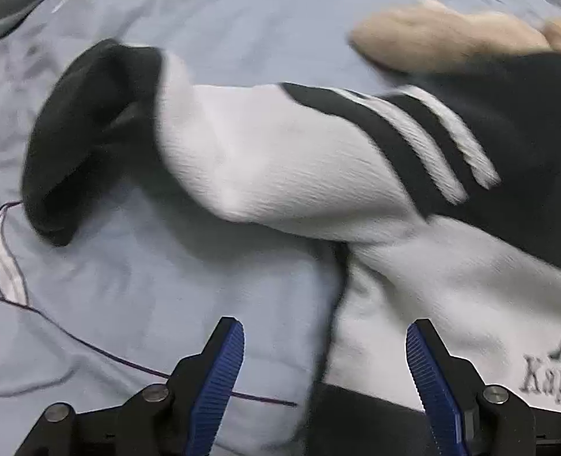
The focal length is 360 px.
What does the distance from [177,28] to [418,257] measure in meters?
0.27

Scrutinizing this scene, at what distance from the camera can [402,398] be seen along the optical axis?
160 millimetres

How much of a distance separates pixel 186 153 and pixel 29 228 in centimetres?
15.6

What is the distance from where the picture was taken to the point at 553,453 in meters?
0.05

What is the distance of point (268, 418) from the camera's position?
0.17 m

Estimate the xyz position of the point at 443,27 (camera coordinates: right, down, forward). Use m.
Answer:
(0.117, -0.151, 0.212)

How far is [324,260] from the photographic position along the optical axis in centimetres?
20.5

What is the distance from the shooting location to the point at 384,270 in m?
0.17

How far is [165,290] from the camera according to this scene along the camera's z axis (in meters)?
0.20

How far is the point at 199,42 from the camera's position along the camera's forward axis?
0.870 feet

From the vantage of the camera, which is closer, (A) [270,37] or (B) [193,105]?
(B) [193,105]

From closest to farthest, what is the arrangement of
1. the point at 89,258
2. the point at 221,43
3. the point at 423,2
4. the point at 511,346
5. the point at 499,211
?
1. the point at 499,211
2. the point at 511,346
3. the point at 89,258
4. the point at 221,43
5. the point at 423,2

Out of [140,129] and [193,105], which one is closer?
[193,105]

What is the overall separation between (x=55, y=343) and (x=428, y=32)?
0.34 meters

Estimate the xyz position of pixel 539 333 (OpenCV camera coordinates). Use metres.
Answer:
(0.169, 0.071, 0.180)

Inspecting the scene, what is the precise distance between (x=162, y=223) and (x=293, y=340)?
0.11 m

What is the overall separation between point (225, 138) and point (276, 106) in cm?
3.3

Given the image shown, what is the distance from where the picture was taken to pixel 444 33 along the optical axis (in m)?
0.21

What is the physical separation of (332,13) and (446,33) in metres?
0.13

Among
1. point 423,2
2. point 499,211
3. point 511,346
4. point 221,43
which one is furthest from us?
point 423,2

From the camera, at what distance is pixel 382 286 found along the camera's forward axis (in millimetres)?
179

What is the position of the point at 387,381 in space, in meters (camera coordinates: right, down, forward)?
(0.054, 0.081, 0.166)

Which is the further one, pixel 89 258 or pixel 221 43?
pixel 221 43
